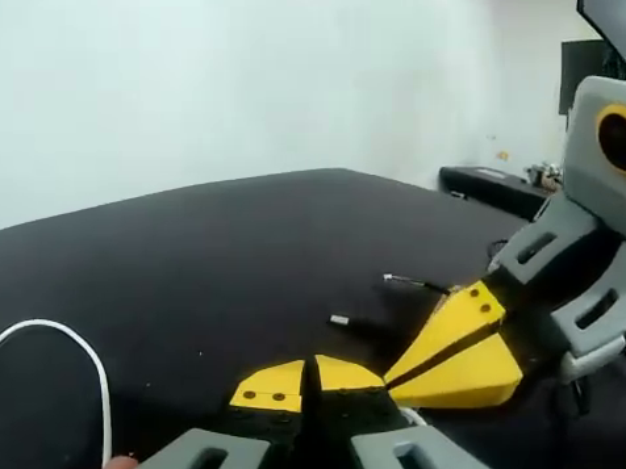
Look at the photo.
Question: Say the depth of the black table at pixel x=217, y=252. (Unit: centimetres) Just the number.
Answer: 21.7

Question: What is the distance between the camera and the point at x=480, y=168? (Unit: centimetres) Just the number.
Answer: 135.3

Question: Can you measure the black table at pixel x=217, y=252 to the point at x=471, y=238? (Unit: centimetres) Just the number.
Answer: 28.1

Question: Of the point at x=471, y=238 and the point at x=418, y=12, which sits deeper in the scene?
Answer: point at x=418, y=12

Question: I want the one farther from the camera, the point at x=363, y=234 or the point at x=187, y=301.
Answer: point at x=363, y=234

Question: In this picture, how far from the camera is the point at x=225, y=266? (Unit: centimetres) Just the number.
Answer: 19.9

